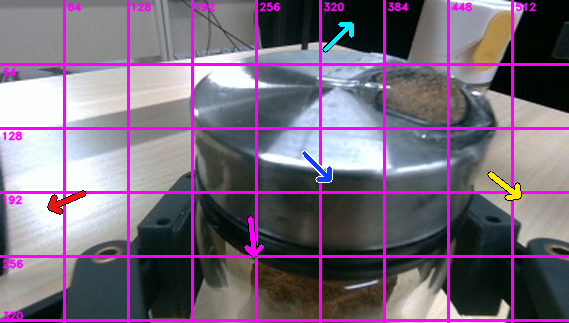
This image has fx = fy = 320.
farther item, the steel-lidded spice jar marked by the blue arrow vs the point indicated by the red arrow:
the point indicated by the red arrow
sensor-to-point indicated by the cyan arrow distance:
1.369m
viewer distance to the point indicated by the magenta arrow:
0.062m
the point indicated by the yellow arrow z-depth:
0.268m
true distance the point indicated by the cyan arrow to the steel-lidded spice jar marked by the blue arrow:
1.472m
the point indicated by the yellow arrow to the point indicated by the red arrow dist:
0.365m
